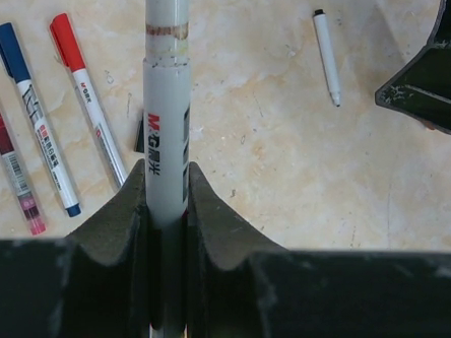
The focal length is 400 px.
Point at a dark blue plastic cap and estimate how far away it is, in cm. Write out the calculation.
Pixel: (5, 39)
Endpoints: (0, 26), (21, 80)
Size in the image = sqrt((21 - 0)**2 + (80 - 26)**2) = 58 px
True size ~ 4.0 cm
Depth = focal length * true size / size in the image = 400 * 4.0 / 58 = 27.6 cm
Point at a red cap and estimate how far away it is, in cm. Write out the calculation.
Pixel: (62, 29)
Endpoints: (56, 16), (76, 70)
Size in the image = sqrt((76 - 56)**2 + (70 - 16)**2) = 58 px
True size ~ 4.0 cm
Depth = focal length * true size / size in the image = 400 * 4.0 / 58 = 27.6 cm
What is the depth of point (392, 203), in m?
0.347
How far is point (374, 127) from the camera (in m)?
0.349
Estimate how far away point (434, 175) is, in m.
0.360
